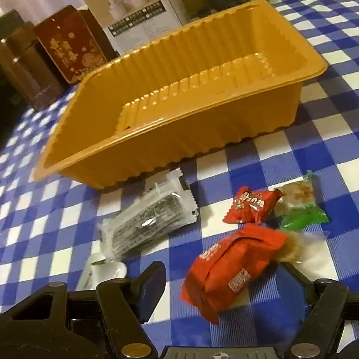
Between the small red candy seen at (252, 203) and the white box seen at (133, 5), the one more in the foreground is the small red candy.
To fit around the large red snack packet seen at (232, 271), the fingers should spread 3 cm.
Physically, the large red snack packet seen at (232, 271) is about 6 cm in length.
